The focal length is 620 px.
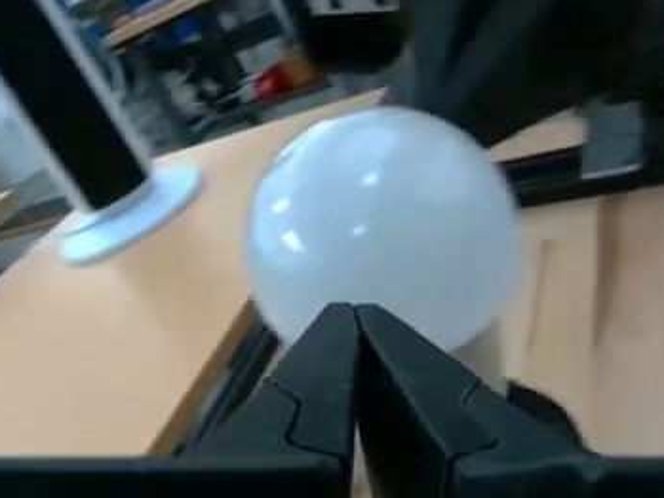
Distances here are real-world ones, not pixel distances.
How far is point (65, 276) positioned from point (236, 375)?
57.8 centimetres

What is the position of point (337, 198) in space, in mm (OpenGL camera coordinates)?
(1, 10, -119)

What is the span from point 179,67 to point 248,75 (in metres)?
0.416

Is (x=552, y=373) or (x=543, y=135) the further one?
(x=543, y=135)

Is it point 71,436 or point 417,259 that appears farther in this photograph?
point 71,436

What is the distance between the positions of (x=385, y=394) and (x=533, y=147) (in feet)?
2.198

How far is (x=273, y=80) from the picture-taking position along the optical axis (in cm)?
285.0

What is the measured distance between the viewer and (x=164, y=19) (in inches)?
101.83

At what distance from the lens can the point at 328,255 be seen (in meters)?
0.119

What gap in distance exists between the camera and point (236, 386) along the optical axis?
568 millimetres

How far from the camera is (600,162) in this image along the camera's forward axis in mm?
591

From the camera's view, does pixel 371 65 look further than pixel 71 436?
No

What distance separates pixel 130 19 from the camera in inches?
108.00

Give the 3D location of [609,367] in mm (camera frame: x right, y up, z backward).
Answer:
(186, -80, -427)

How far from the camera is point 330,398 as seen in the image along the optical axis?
70 mm

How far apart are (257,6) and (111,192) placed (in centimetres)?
202.3

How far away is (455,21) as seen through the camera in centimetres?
17.0

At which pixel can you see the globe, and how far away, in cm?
(383,246), 11.7 cm
